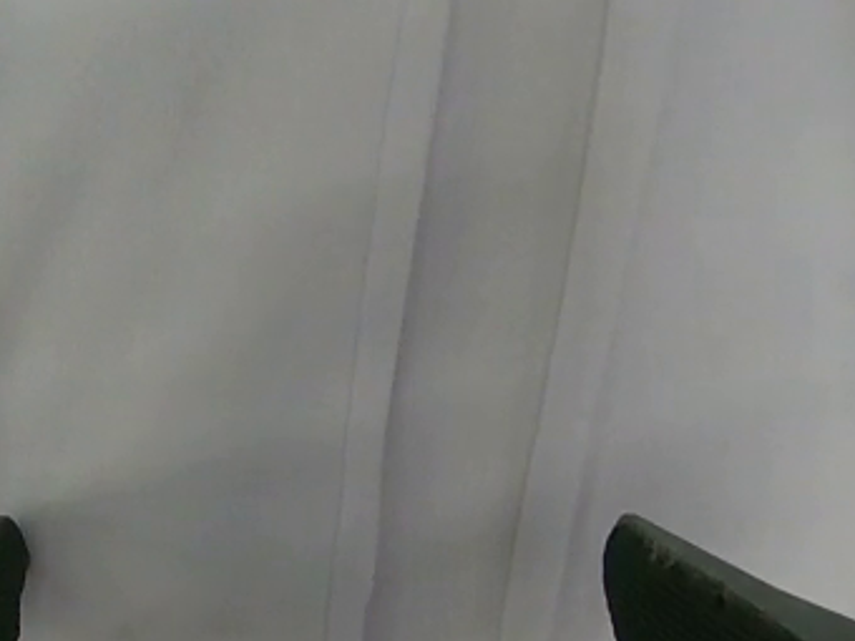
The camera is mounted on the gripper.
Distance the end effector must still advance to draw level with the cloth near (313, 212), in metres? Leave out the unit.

0.037

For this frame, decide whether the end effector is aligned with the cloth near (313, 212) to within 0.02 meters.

No

